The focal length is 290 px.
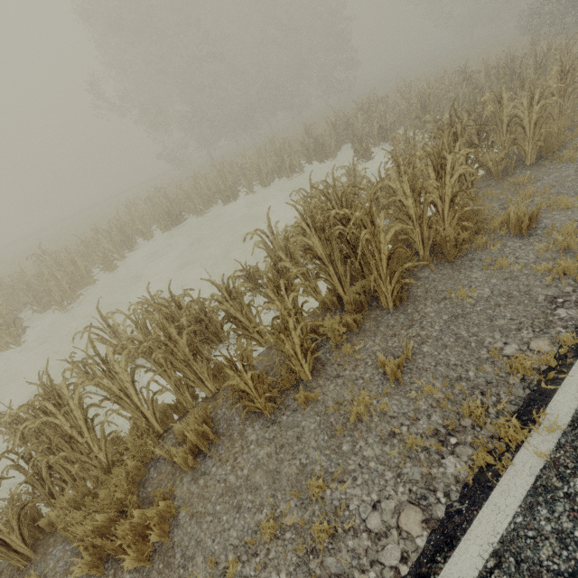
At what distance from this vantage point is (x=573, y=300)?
3504 millimetres

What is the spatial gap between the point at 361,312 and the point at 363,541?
2.81 m

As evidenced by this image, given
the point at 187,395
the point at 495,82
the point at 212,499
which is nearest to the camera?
the point at 212,499

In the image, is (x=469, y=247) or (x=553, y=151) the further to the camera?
(x=553, y=151)

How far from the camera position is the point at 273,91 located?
3172 centimetres

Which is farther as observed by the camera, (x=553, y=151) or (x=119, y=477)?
(x=553, y=151)

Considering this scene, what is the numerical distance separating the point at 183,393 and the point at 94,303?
9.34 meters

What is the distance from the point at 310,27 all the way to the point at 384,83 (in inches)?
426

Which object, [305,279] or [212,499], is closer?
[212,499]

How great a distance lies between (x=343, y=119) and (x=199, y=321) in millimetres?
14722

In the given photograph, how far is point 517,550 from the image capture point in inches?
78.0

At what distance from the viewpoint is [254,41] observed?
29.5 meters

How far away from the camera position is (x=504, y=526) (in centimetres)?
210

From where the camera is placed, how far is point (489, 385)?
3.08 metres

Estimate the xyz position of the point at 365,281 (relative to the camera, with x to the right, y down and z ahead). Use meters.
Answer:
(1.23, -0.12, 4.66)

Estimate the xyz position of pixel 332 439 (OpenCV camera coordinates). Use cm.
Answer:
(49, 167, 321)

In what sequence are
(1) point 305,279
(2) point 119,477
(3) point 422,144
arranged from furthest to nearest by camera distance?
(3) point 422,144 → (1) point 305,279 → (2) point 119,477

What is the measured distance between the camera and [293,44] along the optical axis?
30531 millimetres

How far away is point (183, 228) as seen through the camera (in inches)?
629

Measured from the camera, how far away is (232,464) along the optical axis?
3.38 m

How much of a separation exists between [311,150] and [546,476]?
1527 centimetres

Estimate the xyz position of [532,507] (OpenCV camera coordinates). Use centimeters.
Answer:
(179, 160, 212)

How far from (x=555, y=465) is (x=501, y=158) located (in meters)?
7.30
